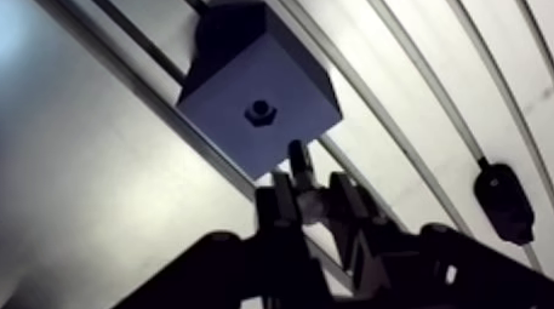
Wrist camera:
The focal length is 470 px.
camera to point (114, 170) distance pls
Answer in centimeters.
37.6
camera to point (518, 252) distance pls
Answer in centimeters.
46.3
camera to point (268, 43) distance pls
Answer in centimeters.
26.1
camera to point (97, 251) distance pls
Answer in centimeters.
43.1
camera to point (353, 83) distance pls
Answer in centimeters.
35.9
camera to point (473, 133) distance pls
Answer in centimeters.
37.9
